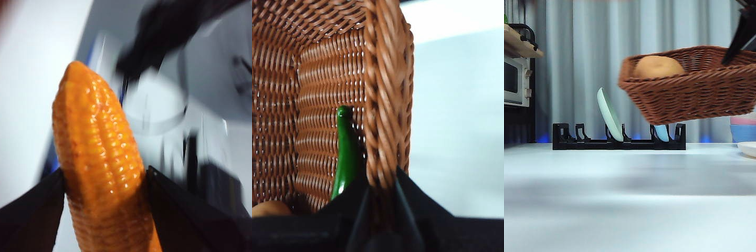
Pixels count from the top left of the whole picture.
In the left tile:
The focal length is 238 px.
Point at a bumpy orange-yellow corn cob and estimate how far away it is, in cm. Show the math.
Location: (100, 173)
Endpoints: (62, 169), (139, 151)
Span in the image = sqrt((139 - 62)^2 + (169 - 151)^2) = 79 px
True span ≈ 3.9 cm
Distance = focal length * true span / span in the image = 238 * 3.9 / 79 = 11.7 cm
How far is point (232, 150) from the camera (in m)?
0.647
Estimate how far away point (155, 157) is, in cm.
47.3
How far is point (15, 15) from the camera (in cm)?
37.0
